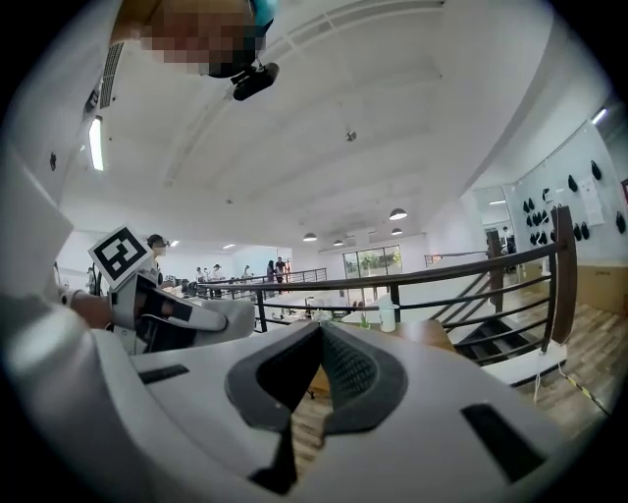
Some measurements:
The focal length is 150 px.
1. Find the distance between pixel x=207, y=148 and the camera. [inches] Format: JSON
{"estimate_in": 86.6}
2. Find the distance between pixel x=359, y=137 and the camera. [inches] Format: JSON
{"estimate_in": 101.7}
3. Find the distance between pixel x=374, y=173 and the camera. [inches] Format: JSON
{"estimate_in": 143.7}
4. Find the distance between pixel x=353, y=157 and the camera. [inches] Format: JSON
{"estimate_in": 123.7}
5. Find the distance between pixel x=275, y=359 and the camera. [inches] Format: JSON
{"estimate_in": 2.5}
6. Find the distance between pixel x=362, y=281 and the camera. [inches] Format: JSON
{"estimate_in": 41.3}
